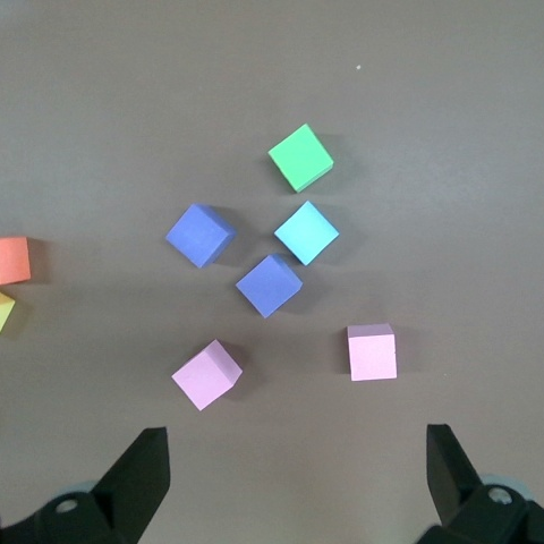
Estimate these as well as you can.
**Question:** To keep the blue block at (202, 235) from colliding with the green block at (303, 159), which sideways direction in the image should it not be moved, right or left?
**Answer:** right

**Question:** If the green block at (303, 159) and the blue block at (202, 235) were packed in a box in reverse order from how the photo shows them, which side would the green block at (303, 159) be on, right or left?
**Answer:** left

